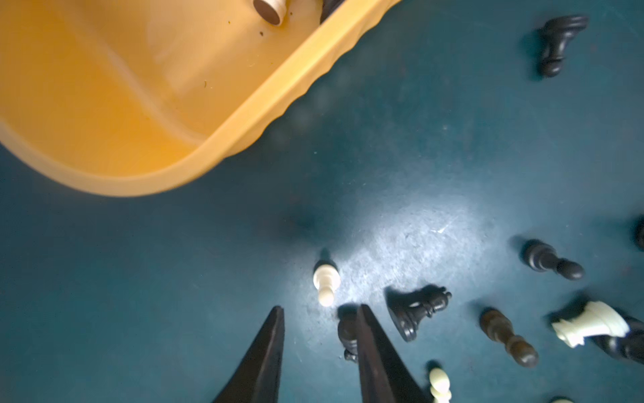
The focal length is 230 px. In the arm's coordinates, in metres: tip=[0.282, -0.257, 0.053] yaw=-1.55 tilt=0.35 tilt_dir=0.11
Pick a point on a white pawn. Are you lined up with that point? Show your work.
White pawn: pixel (325, 276)
Spot straight below the gripper: (321, 281)
Error right in the picture ≈ 0.003 m
Error up in the picture ≈ 0.003 m
Picture right, in the arm's axes = (cos(yaw), sin(yaw)) = (cos(-1.55), sin(-1.55)) = (0.021, -1.000)
Picture up, in the arm's axes = (-sin(yaw), cos(yaw)) = (1.000, 0.021)
Move = error right × picture right + error up × picture up = 0.003 × (0.021, -1.000) + 0.003 × (1.000, 0.021) = (0.003, -0.003) m
Goal = tip + move = (0.282, -0.257) + (0.003, -0.003) = (0.285, -0.260) m
Length of the move = √(0.003² + (-0.003)²) = 0.004 m
Lined up (within 0.02 m)? 0.004 < 0.02, so yes
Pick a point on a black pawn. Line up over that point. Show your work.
Black pawn: pixel (562, 28)
Spot straight below the gripper: (321, 281)
Error right in the picture ≈ 0.117 m
Error up in the picture ≈ 0.123 m
Picture right, in the arm's axes = (cos(yaw), sin(yaw)) = (cos(-1.55), sin(-1.55)) = (0.021, -1.000)
Picture up, in the arm's axes = (-sin(yaw), cos(yaw)) = (1.000, 0.021)
Move = error right × picture right + error up × picture up = 0.117 × (0.021, -1.000) + 0.123 × (1.000, 0.021) = (0.125, -0.114) m
Goal = tip + move = (0.282, -0.257) + (0.125, -0.114) = (0.407, -0.371) m
Length of the move = √(0.125² + (-0.114)²) = 0.169 m
Already lined up (within 0.02 m)? 0.169 ≥ 0.02, so no
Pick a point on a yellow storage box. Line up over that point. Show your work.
Yellow storage box: pixel (142, 88)
Spot straight below the gripper: (321, 281)
Error right in the picture ≈ -0.098 m
Error up in the picture ≈ 0.103 m
Picture right, in the arm's axes = (cos(yaw), sin(yaw)) = (cos(-1.55), sin(-1.55)) = (0.021, -1.000)
Picture up, in the arm's axes = (-sin(yaw), cos(yaw)) = (1.000, 0.021)
Move = error right × picture right + error up × picture up = -0.098 × (0.021, -1.000) + 0.103 × (1.000, 0.021) = (0.101, 0.100) m
Goal = tip + move = (0.282, -0.257) + (0.101, 0.100) = (0.383, -0.157) m
Length of the move = √(0.101² + 0.100²) = 0.142 m
Already lined up (within 0.02 m)? 0.142 ≥ 0.02, so no
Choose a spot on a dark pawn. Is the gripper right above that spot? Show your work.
Dark pawn: pixel (495, 323)
Spot straight below the gripper: (321, 281)
Error right in the picture ≈ 0.102 m
Error up in the picture ≈ -0.023 m
Picture right, in the arm's axes = (cos(yaw), sin(yaw)) = (cos(-1.55), sin(-1.55)) = (0.021, -1.000)
Picture up, in the arm's axes = (-sin(yaw), cos(yaw)) = (1.000, 0.021)
Move = error right × picture right + error up × picture up = 0.102 × (0.021, -1.000) + (-0.023) × (1.000, 0.021) = (-0.021, -0.102) m
Goal = tip + move = (0.282, -0.257) + (-0.021, -0.102) = (0.261, -0.359) m
Length of the move = √((-0.021)² + (-0.102)²) = 0.104 m
Lined up (within 0.02 m)? 0.104 ≥ 0.02, so no
